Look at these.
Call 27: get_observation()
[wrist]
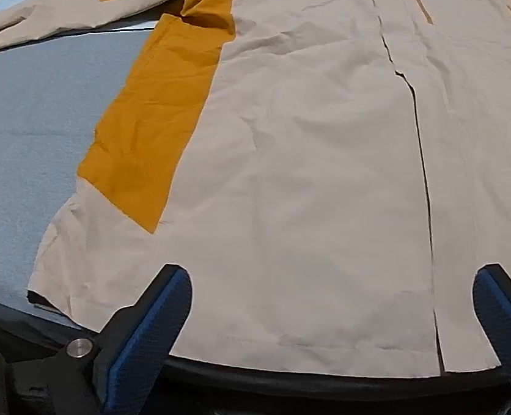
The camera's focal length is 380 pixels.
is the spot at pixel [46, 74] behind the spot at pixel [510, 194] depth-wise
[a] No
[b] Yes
[b]
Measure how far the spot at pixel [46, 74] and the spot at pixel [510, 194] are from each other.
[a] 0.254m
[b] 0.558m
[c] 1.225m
[b]
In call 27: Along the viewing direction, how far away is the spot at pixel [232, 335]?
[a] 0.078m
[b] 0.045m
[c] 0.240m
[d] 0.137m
[c]
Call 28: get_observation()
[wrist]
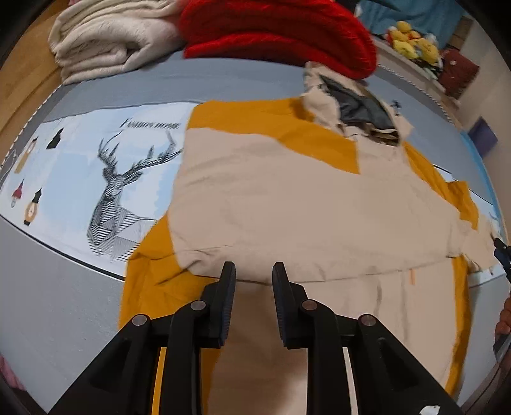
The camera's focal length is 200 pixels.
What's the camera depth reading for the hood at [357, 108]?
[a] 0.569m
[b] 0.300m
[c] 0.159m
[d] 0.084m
[b]
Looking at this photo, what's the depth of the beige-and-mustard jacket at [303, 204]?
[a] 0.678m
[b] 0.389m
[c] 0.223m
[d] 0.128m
[c]
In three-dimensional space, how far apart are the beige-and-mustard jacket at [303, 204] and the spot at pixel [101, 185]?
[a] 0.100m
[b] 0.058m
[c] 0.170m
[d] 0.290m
[d]
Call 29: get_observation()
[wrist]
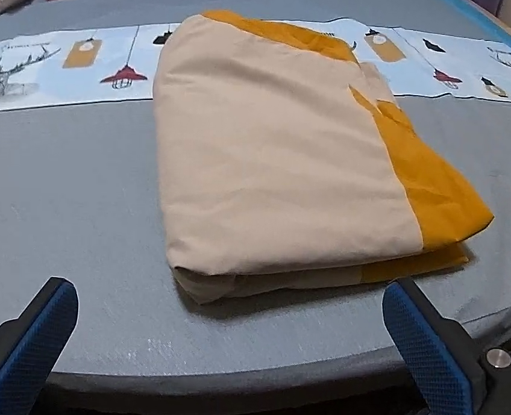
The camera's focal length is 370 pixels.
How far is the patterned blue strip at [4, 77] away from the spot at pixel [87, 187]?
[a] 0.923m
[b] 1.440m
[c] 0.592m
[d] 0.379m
[d]
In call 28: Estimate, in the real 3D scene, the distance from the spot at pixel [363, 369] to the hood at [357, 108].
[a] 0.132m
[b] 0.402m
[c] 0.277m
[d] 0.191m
[b]
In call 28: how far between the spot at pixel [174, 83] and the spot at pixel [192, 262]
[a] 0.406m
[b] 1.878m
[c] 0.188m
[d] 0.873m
[a]
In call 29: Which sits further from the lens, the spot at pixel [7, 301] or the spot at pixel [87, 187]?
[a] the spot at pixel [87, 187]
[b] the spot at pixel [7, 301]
[a]
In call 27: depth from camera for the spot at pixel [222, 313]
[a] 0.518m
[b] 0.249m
[b]
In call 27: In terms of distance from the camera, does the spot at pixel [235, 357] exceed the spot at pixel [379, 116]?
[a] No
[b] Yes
[a]
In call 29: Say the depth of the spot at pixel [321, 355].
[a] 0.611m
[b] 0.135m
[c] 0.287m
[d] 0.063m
[c]
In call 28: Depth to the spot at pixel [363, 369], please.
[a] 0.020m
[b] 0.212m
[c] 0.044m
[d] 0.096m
[c]
